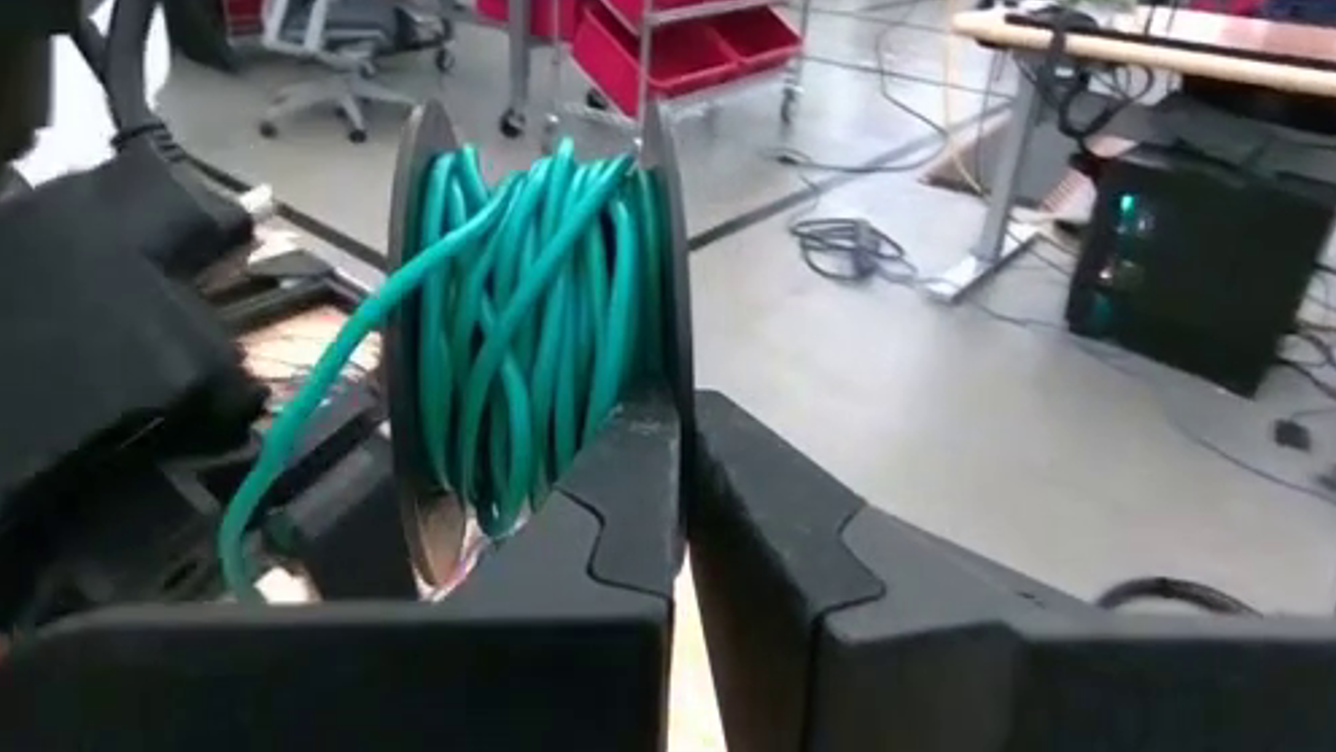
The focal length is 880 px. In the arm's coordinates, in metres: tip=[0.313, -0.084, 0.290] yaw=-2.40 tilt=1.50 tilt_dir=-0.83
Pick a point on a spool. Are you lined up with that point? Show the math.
Spool: at (437, 518)
Going straight down, the gripper lands at: (683, 419)
Offset right in the image ≈ -0.032 m
Offset up in the image ≈ -0.004 m
Image right, in the arm's axes = (cos(yaw), sin(yaw)) = (cos(-2.40), sin(-2.40)) = (-0.737, -0.675)
Image up, in the arm's axes = (-sin(yaw), cos(yaw)) = (0.675, -0.737)
Move = offset right × image right + offset up × image up = -0.032 × (-0.737, -0.675) + (-0.004) × (0.675, -0.737) = (0.021, 0.025) m
Goal = tip + move = (0.313, -0.084) + (0.021, 0.025) = (0.334, -0.059) m
Length of the move = √(0.021² + 0.025²) = 0.033 m
Lined up (within 0.02 m)? 0.033 ≥ 0.02, so no
